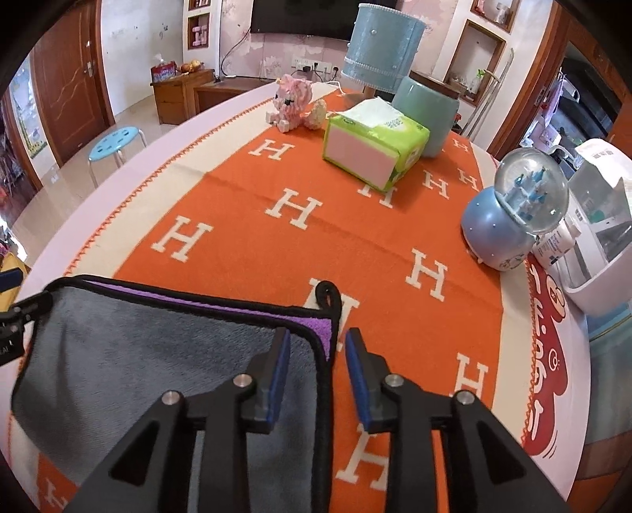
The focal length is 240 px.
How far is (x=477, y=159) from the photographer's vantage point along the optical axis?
1.396 feet

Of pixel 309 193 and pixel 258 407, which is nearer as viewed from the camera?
pixel 258 407

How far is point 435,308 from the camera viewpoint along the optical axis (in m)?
0.204

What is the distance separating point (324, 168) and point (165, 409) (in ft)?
0.960

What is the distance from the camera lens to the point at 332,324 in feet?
0.564

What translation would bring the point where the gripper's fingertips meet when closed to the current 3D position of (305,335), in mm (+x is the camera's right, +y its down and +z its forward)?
(-9, 6, 29)

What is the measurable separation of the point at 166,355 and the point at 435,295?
0.234 m

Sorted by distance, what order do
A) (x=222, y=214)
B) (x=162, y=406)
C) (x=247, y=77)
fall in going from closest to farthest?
(x=162, y=406) < (x=222, y=214) < (x=247, y=77)

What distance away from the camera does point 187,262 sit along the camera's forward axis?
0.190 m

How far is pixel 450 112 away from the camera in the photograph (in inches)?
10.69

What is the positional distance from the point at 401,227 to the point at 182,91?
2197mm

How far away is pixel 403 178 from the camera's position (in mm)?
304

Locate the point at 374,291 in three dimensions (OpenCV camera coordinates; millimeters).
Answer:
(49, 17, 203)

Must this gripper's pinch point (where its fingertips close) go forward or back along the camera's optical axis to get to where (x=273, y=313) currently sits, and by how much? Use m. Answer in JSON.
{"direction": "forward", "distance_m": 0.039}

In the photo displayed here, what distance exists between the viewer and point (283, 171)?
270mm

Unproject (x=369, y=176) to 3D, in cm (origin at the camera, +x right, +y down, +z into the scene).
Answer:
(6.3, -11.4, 27.0)

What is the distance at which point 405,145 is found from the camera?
23.8cm

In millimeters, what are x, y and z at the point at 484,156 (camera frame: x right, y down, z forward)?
(426, -294, 455)

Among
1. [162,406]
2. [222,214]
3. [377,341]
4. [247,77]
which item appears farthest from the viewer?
[247,77]

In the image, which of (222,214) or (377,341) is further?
(222,214)

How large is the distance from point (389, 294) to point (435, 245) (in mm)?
96

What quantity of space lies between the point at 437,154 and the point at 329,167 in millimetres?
214

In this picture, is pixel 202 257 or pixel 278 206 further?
pixel 278 206

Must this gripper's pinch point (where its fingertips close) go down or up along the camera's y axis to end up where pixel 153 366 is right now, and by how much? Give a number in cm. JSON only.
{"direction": "down", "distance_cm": 3.1}

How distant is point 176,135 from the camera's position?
29.9 cm

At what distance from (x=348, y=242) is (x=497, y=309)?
0.188 meters

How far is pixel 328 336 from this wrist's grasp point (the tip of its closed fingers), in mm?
37
